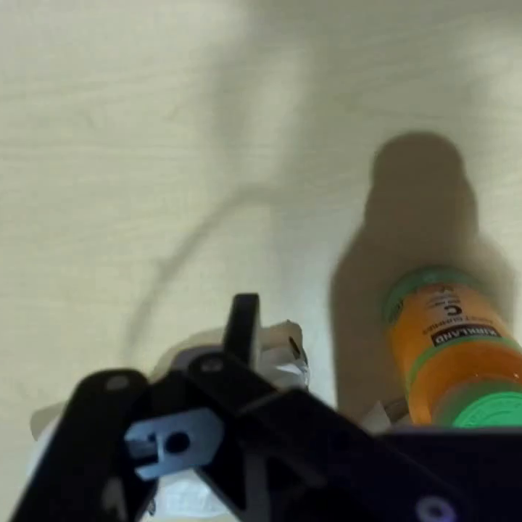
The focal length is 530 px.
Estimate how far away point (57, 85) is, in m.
0.429
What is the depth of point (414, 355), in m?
0.394
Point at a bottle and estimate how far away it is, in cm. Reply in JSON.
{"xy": [473, 385], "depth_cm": 33.8}
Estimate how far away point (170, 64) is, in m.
0.424
